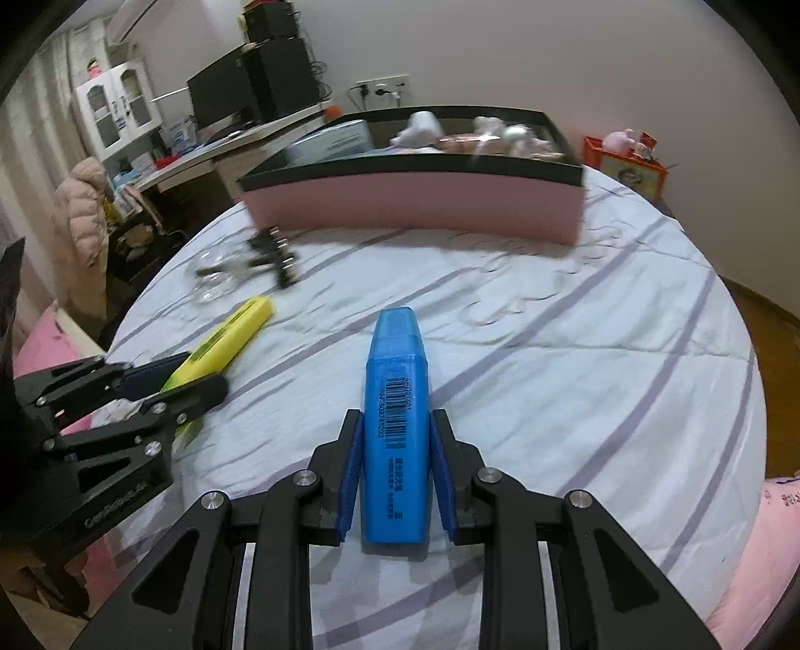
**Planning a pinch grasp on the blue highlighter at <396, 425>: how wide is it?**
I'd estimate 2.3 cm.

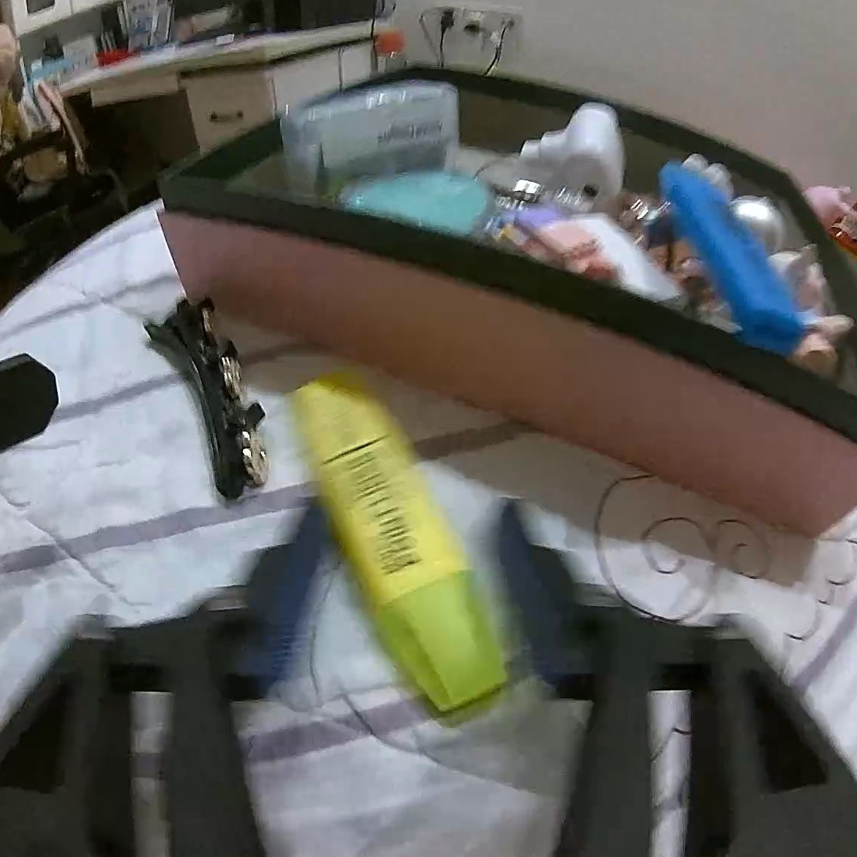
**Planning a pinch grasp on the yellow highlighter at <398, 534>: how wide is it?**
I'd estimate 2.7 cm.

